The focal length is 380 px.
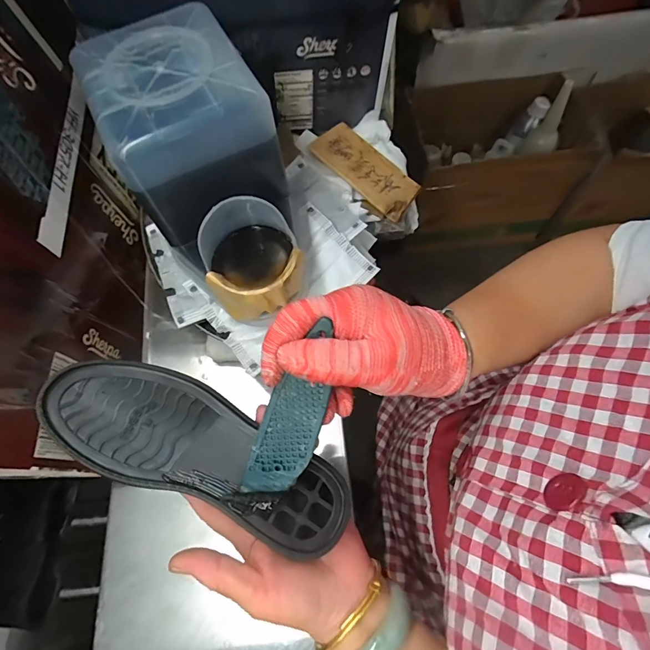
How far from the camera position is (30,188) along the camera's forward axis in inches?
12.19

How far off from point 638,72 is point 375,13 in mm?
1177

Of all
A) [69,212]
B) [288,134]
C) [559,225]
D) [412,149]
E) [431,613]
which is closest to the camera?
[69,212]

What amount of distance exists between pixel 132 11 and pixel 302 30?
0.553ft

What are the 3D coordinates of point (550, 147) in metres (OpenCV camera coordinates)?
(0.631, -0.496, 1.076)

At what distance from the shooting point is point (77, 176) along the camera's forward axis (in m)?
0.375

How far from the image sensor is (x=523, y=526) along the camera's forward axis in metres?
0.218

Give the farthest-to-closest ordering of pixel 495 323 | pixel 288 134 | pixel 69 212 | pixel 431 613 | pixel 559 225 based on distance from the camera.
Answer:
1. pixel 559 225
2. pixel 288 134
3. pixel 431 613
4. pixel 69 212
5. pixel 495 323

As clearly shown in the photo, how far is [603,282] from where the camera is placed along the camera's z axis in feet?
0.955

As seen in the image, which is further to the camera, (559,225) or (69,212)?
(559,225)

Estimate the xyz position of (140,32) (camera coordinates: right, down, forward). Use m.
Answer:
(-0.158, -0.249, 0.328)

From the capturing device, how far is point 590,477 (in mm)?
215

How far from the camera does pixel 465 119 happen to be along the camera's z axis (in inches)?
46.68

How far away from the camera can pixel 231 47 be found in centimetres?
32.2

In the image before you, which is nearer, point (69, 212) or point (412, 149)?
point (69, 212)

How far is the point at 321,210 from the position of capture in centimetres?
44.3

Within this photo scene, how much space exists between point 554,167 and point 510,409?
0.948 metres

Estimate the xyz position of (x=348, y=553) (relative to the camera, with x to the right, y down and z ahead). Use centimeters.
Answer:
(1.6, 15.4, 25.8)

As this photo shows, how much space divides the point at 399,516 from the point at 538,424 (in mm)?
234

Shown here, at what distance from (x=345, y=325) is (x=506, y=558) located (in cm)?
16.1

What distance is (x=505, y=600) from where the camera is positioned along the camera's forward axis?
0.690ft

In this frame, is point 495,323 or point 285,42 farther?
point 285,42

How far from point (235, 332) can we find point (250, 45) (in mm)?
306
